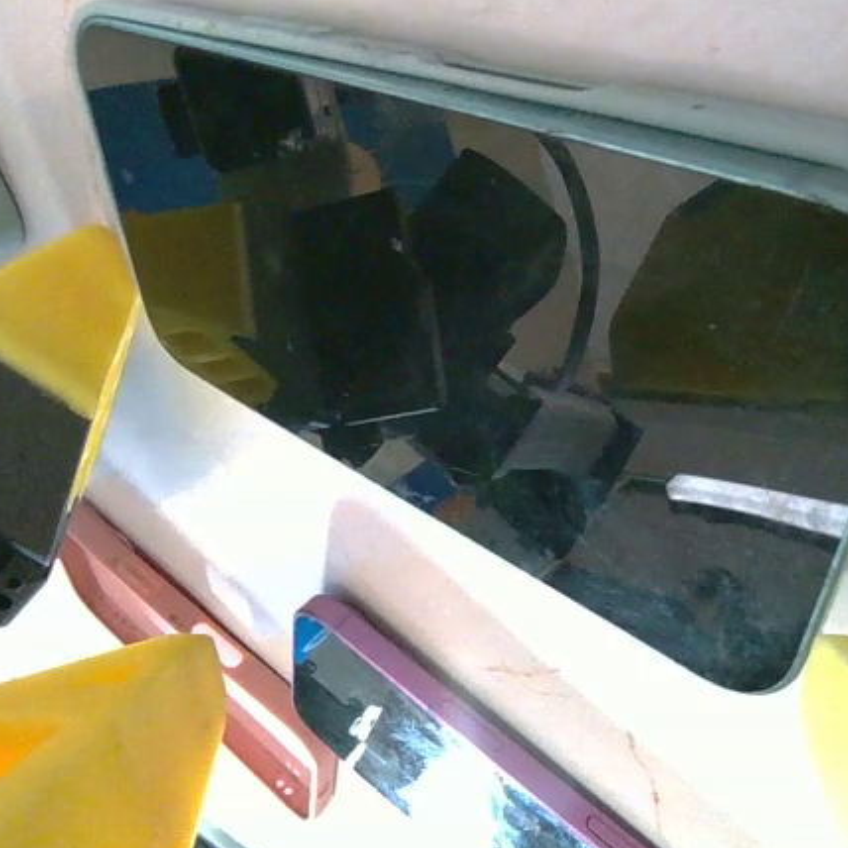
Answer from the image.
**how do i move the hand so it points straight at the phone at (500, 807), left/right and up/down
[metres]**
About 0.00 m left and 0.10 m down.

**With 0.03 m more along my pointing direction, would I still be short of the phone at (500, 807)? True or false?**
true

